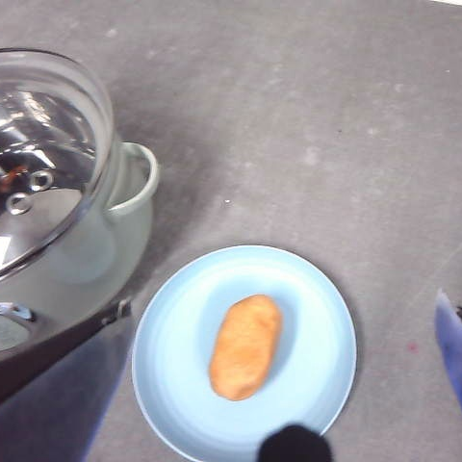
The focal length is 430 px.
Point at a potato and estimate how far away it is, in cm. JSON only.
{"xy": [244, 346], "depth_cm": 35.6}
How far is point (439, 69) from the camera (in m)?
0.59
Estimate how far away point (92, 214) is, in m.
0.34
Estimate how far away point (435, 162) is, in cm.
51.3
